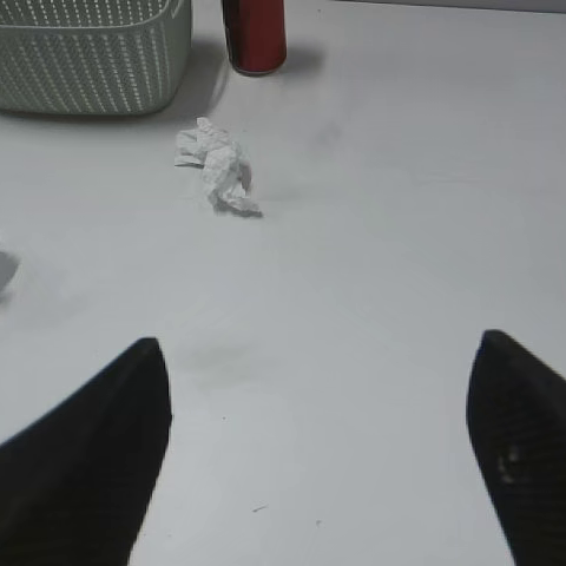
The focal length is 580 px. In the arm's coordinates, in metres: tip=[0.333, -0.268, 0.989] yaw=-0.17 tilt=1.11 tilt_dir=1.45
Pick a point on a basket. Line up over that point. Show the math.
Basket: pixel (109, 58)
Where the gripper would land: below the picture
Gap right in the picture: about -0.168 m
Gap up in the picture: about 0.344 m
Picture right, in the arm's axes = (cos(yaw), sin(yaw)) = (cos(-0.17), sin(-0.17)) = (0.986, -0.169)
Picture up, in the arm's axes = (-sin(yaw), cos(yaw)) = (0.169, 0.986)
Move = gap right * picture right + gap up * picture up = -0.168 * (0.986, -0.169) + 0.344 * (0.169, 0.986) = (-0.108, 0.368) m
Target = tip + move = (0.333, -0.268) + (-0.108, 0.368) = (0.225, 0.100) m
Length of the move = sqrt((-0.108)^2 + 0.368^2) = 0.384 m
Lined up before moving (within 0.02 m)? 0.384 >= 0.02, so no
